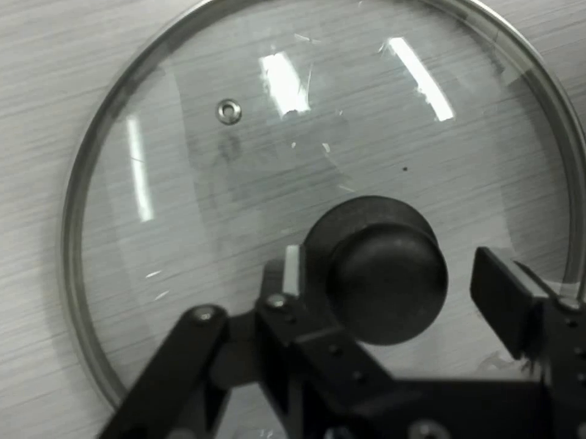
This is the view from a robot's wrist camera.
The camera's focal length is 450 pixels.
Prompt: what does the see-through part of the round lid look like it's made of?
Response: clear glass

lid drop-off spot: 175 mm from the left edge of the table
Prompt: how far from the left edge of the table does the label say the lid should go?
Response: 175 mm

Prompt: Looking at this photo, what's the depth of point (300, 174)?
Response: Approx. 0.209 m

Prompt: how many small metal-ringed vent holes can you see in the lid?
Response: there is one vent hole.

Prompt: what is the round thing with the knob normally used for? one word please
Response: covering

Prompt: In this image, is the black knob at pixel (388, 286) over 0.4 m away from the camera?
Response: No

